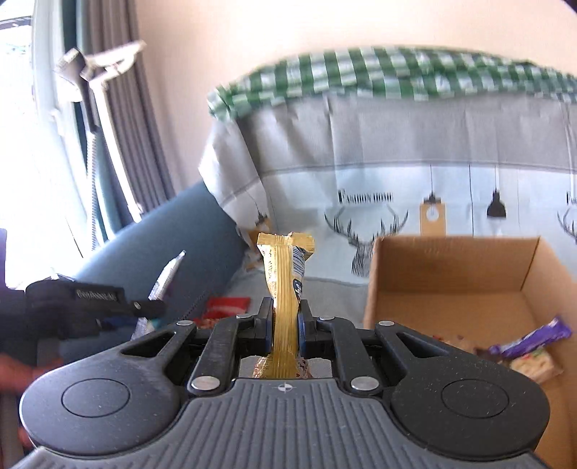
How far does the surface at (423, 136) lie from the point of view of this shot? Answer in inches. Approximately 19.6 in
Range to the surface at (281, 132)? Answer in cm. Approximately 58.3 cm
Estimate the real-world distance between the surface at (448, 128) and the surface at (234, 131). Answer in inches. Approximately 19.3 in
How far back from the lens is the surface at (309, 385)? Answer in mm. Approximately 56 mm
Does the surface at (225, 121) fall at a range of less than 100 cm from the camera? Yes
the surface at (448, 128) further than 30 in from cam No
